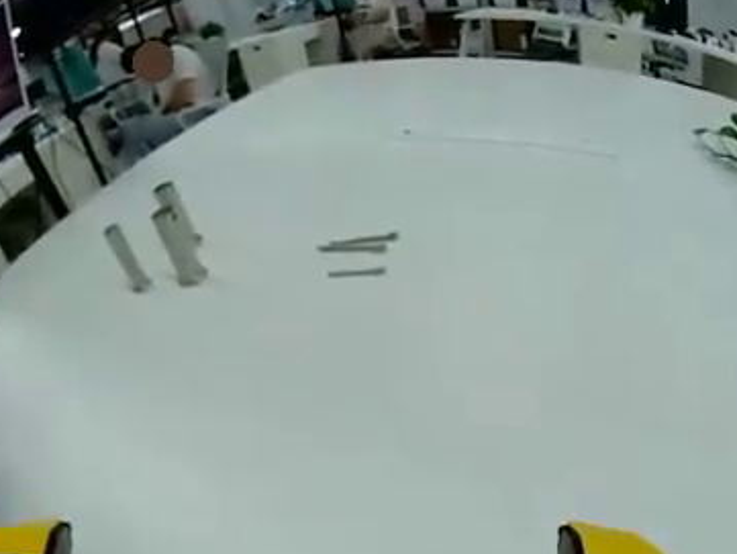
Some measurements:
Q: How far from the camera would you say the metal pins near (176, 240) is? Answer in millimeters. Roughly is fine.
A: 305
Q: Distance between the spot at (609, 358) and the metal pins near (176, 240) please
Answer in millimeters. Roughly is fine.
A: 303
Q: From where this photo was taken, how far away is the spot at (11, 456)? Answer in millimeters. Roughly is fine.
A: 203
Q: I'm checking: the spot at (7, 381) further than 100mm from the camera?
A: Yes
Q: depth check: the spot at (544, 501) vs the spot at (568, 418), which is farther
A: spot at (568, 418)
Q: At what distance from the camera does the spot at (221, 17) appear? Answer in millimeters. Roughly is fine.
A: 4627
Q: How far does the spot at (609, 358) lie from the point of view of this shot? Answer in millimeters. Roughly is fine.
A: 214
